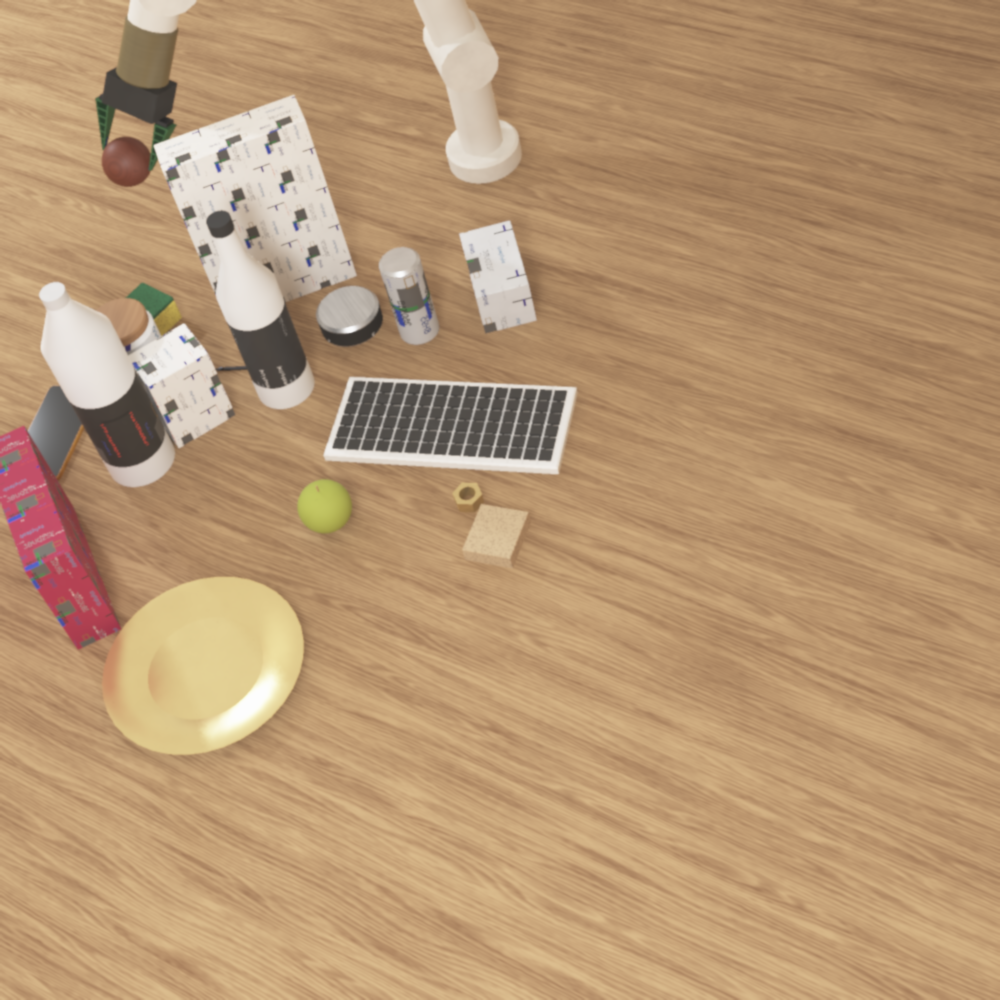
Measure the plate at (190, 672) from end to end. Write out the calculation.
Real span ≈ 23.9 cm
Edge pixels: (112, 720), (293, 611)
Span in the image = √((293 − 112)² + (720 − 611)²) = 211 px
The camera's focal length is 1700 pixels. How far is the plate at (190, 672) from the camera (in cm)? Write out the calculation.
Distance = focal length × real span ÷ span in the image = 1700 × 23.9 ÷ 211 = 192.6 cm
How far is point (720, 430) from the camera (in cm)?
206.8
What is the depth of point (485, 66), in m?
2.266
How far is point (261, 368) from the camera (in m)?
2.151
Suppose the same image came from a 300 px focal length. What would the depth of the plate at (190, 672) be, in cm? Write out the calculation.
Distance = focal length × real span ÷ span in the image = 300 × 23.9 ÷ 211 = 34.0 cm
